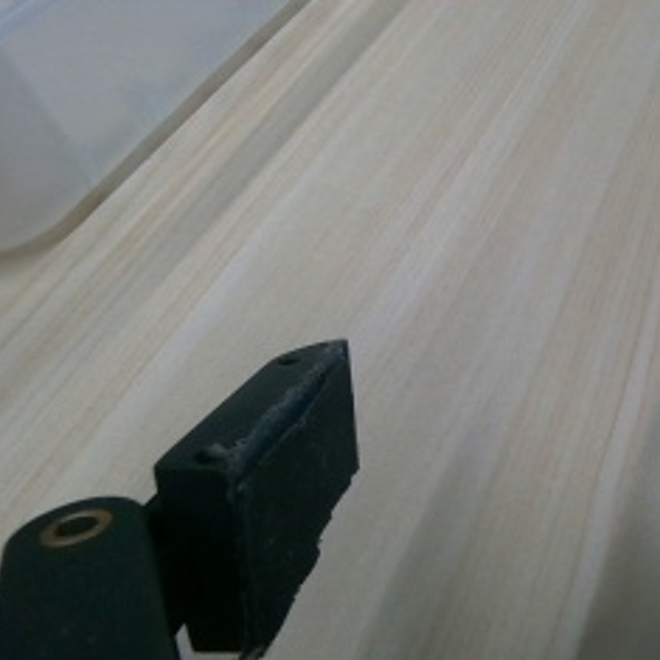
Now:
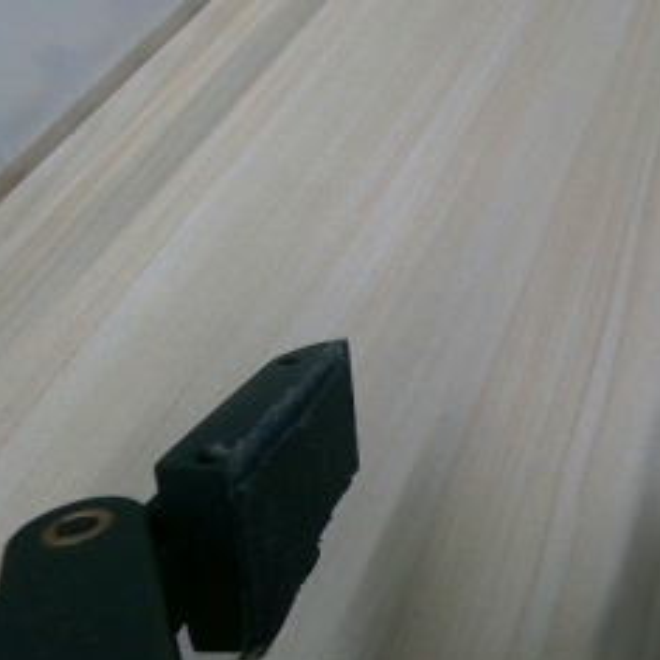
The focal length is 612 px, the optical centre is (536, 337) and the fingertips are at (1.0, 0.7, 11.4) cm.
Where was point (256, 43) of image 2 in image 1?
[314, 76]
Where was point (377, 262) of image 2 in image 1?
[424, 281]
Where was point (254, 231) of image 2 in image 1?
[311, 250]
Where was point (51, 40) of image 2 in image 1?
[134, 74]
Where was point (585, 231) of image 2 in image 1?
[619, 255]
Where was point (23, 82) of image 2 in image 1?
[110, 112]
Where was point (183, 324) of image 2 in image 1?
[247, 335]
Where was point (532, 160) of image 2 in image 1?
[569, 187]
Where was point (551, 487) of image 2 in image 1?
[588, 493]
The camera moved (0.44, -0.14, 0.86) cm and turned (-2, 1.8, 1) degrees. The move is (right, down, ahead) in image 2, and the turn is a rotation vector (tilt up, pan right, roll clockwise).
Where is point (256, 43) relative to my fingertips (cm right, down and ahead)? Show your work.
Same point in image 1: (314, 76)
Lens distortion: small
With the camera's turn undone = (314, 76) rotated by (2, -1.8, -1) degrees = (283, 51)
Disparity in x = 283 - 256 = 27 px
Pixels from centre = 283 - 536 = -253 px
Depth = (focal length × move right - pixels from centre × move ahead) / disparity = (612 × 0.44 - (-253) × 0.86) / 27 = (269.28 - (-217.58)) / 27 = 486.86 / 27 = 18.0 cm
Right of the camera ≈ -8.3 cm
Down from the camera ≈ -8.8 cm
From the fingertips = (right, down, depth) - fingertips = (-8.3, -8.8, 18.0) - (1.0, 0.7, 11.4) = (-9.3, -9.5, 6.6) cm
Is that point where the fingertips would close? no
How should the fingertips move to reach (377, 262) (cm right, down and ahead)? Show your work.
Same point in image 1: (424, 281)
Lens distortion: small
With the camera's turn undone = (424, 281) rotated by (2, -1.8, -1) degrees = (402, 261)
Disparity in x = 402 - 377 = 25 px
Pixels from centre = 402 - 536 = -134 px
Depth = (focal length × move right - pixels from centre × move ahead) / disparity = (612 × 0.44 - (-134) × 0.86) / 25 = (269.28 - (-115.24)) / 25 = 384.52 / 25 = 15.4 cm
Right of the camera = (x - centre x) × depth / focal length = (377 - 536) × 15.4 / 612 = -4.0 cm
Down from the camera = (y - centre y) × depth / focal length = (262 - 337) × 15.4 / 612 = -1.9 cm
From the fingertips = (right, down, depth) - fingertips = (-4.0, -1.9, 15.4) - (1.0, 0.7, 11.4) = (-5.0, -2.6, 4.0) cm
Is that point where the fingertips would close? no
